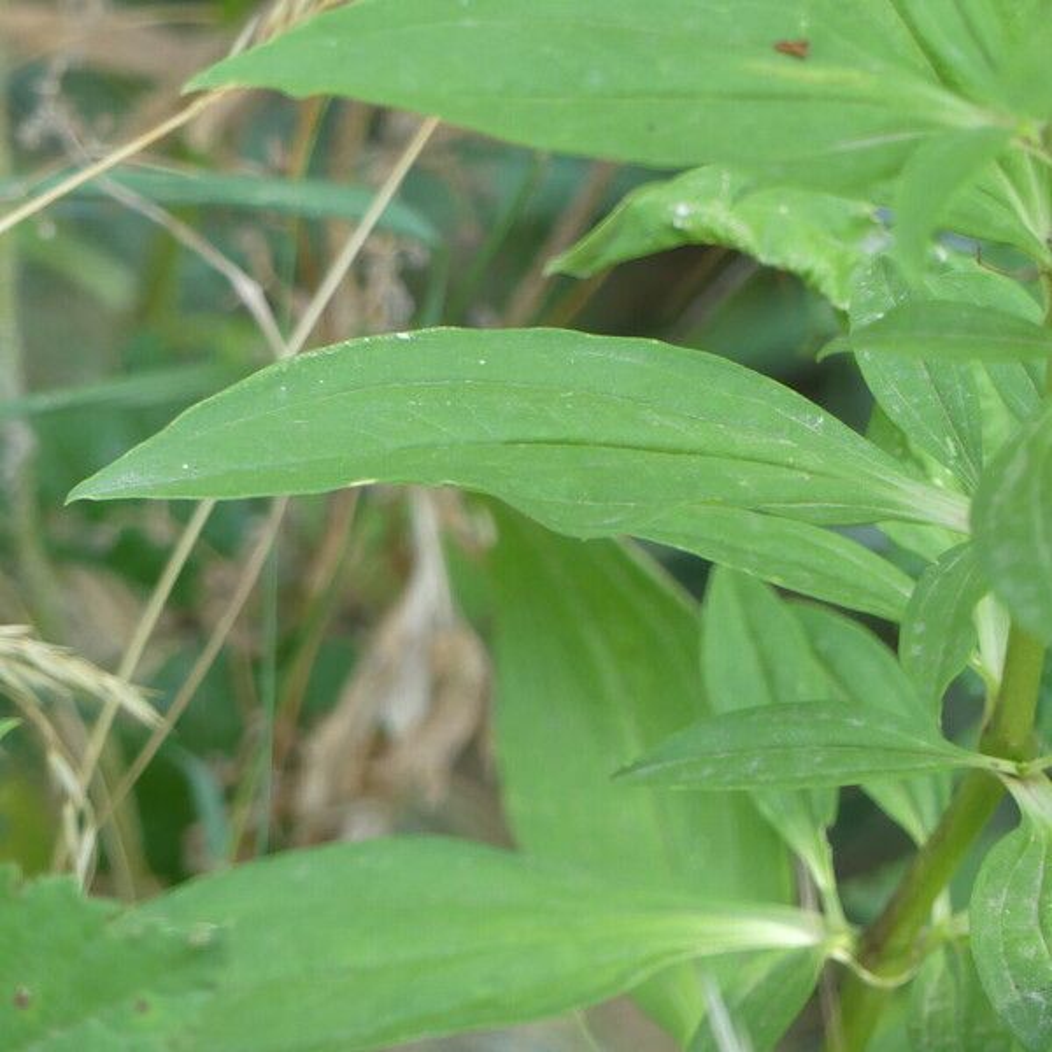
Q1. Ignore everything else; how wide is the green leaf near (x=556, y=449)? No need to be exact.
A1. about 20mm

Q2. I'm curious how long the green leaf near (x=556, y=449) is. No need to be exact.
A2. about 89mm

